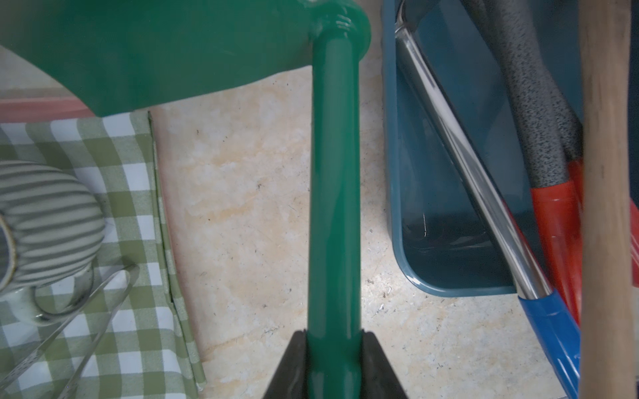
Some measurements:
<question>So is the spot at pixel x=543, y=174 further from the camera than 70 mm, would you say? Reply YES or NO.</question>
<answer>YES.</answer>
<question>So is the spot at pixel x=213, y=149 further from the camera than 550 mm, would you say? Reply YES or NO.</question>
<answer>NO.</answer>
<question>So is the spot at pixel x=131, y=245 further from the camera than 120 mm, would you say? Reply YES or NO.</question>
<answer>YES.</answer>
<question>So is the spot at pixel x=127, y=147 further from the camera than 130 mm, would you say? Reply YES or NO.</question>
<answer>YES.</answer>
